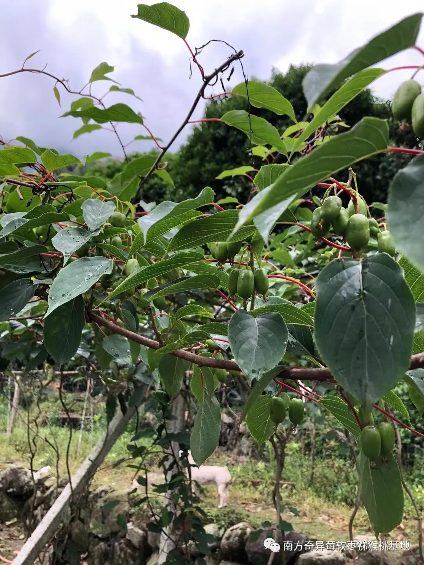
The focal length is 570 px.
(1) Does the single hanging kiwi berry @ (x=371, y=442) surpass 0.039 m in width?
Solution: no
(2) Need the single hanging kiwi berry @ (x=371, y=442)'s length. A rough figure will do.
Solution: That's around 0.03 m.
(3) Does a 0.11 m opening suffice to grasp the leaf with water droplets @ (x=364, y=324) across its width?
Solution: yes
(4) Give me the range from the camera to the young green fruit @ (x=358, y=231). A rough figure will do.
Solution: Around 0.39 m.
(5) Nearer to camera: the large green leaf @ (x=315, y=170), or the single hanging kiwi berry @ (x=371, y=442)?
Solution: That would be the large green leaf.
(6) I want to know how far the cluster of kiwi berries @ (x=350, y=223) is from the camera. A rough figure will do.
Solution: It's roughly 0.40 m from the lens.
